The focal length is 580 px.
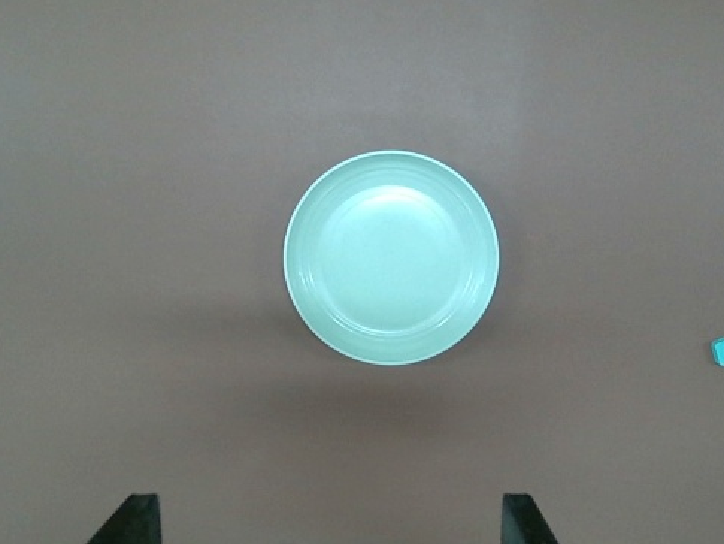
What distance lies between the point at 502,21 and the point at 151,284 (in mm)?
410

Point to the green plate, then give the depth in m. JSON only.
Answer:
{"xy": [391, 257], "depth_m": 0.550}

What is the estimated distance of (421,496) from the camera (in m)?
0.585

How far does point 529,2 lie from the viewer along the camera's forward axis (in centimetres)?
52.4

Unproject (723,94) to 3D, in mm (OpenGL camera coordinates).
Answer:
(335, 164, -532)

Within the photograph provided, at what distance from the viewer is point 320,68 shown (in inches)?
21.02

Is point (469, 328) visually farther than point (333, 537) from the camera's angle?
No

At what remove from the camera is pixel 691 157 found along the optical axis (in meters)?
0.539

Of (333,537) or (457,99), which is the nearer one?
(457,99)

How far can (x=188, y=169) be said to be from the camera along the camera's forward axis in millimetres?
547

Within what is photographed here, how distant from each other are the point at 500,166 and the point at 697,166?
186 millimetres

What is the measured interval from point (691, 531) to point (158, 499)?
55.4cm

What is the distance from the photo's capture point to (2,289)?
0.564 meters

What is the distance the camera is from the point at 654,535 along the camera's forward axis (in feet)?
1.929

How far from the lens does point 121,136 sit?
544 mm

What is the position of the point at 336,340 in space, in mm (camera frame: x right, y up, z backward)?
(-24, -64, -544)

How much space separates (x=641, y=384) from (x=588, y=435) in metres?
0.072
